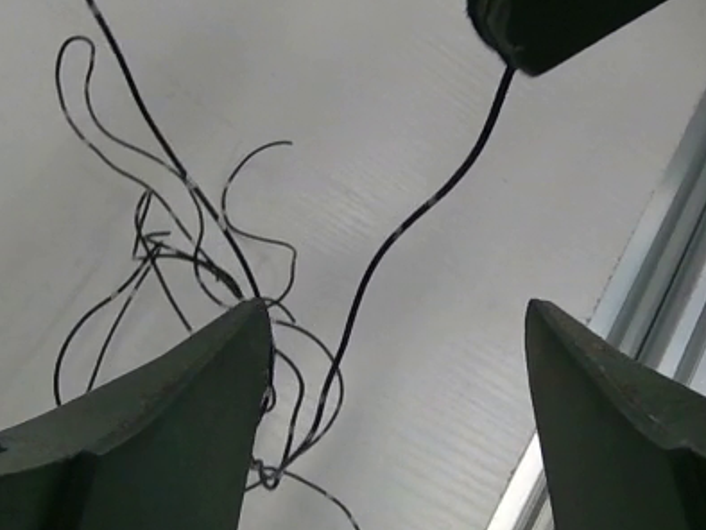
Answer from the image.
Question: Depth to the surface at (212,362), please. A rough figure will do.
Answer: 11cm

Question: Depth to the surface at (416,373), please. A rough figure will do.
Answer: 32cm

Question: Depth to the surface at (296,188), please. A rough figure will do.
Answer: 33cm

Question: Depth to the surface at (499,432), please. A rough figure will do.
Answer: 32cm

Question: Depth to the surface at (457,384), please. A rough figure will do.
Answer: 32cm

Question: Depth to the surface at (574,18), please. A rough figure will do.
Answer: 9cm

